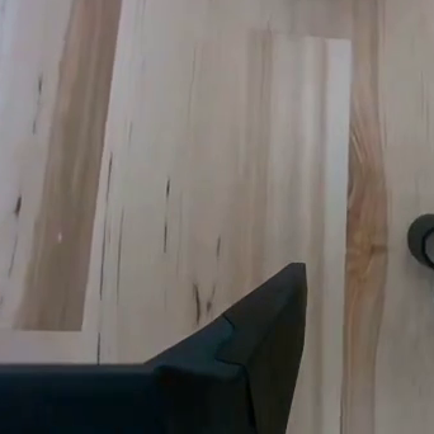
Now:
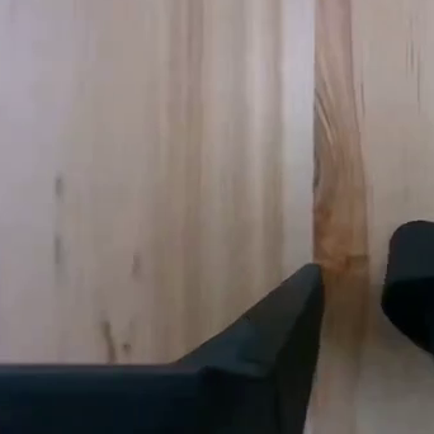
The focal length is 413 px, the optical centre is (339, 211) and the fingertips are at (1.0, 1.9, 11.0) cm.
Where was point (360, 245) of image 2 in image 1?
[382, 237]
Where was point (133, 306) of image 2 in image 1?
[215, 276]
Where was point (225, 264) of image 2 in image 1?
[282, 247]
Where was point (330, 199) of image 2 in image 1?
[360, 203]
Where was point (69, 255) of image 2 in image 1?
[172, 237]
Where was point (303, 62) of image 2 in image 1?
[342, 104]
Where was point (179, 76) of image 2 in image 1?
[253, 115]
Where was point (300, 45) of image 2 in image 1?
[340, 92]
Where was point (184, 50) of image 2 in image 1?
[257, 96]
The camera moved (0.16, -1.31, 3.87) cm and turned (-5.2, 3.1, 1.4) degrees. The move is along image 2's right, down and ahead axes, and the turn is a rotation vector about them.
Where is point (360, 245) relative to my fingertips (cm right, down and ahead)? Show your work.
Match in image 1: (382, 237)
Lens distortion: small
Corrected for the turn = (382, 237) rotated by (5.2, -3.1, -1.4) degrees = (360, 199)
Parallax in y = 199 - 245 = -46 px
Pixels from centre = 199 - 211 = -12 px
Depth = (focal length · move down - pixels from centre · move ahead) / parallax = (413 · (-1.31) - (-12) · 3.87) / (-46) = (-541.03 - (-46.44)) / (-46) = -494.59 / (-46) = 10.8 cm
Right of the camera = (x - centre x) · depth / focal length = (360 - 339) · 10.8 / 413 = 0.5 cm
Down from the camera = (y - centre y) · depth / focal length = (245 - 211) · 10.8 / 413 = 0.9 cm
From the fingertips = (right, down, depth) - fingertips = (0.5, 0.9, 10.8) - (1.0, 1.9, 11.0) = (-0.5, -1.0, -0.2) cm
Is that point where the fingertips would close? maybe
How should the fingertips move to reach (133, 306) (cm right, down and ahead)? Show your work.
Match in image 1: (215, 276)
Lens distortion: small
Corrected for the turn = (215, 276) rotated by (5.2, -3.1, -1.4) degrees = (193, 242)
Parallax in y = 242 - 306 = -64 px
Pixels from centre = 242 - 211 = 31 px
Depth = (focal length · move down - pixels from centre · move ahead) / parallax = (413 · (-1.31) - 31 · 3.87) / (-64) = (-541.03 - 119.97) / (-64) = -661 / (-64) = 10.3 cm
Right of the camera = (x - centre x) · depth / focal length = (133 - 339) · 10.3 / 413 = -5.1 cm
Down from the camera = (y - centre y) · depth / focal length = (306 - 211) · 10.3 / 413 = 2.4 cm
From the fingertips = (right, down, depth) - fingertips = (-5.1, 2.4, 10.3) - (1.0, 1.9, 11.0) = (-6.1, 0.5, -0.7) cm
Is that point where the fingertips would close? no
